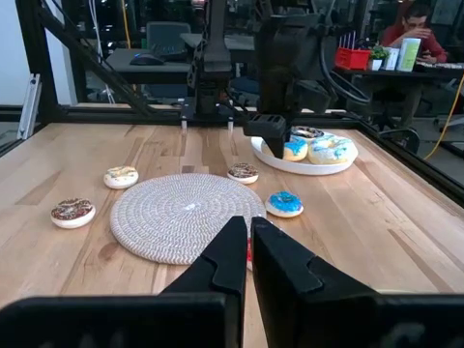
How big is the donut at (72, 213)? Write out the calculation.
Real size: about 4.8 cm
Edges: (52, 217), (94, 209)
Size in pixels = sqrt((94 - 52)^2 + (217 - 209)^2) = 43 px
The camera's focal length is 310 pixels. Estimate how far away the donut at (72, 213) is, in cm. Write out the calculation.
Depth = focal length * real size / size in pixels = 310 * 4.8 / 43 = 34.6 cm
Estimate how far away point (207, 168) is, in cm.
53.3
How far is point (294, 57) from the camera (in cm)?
39.2
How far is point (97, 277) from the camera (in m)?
0.302
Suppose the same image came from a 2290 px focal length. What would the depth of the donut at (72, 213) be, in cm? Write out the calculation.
Depth = focal length * real size / size in pixels = 2290 * 4.8 / 43 = 255.6 cm
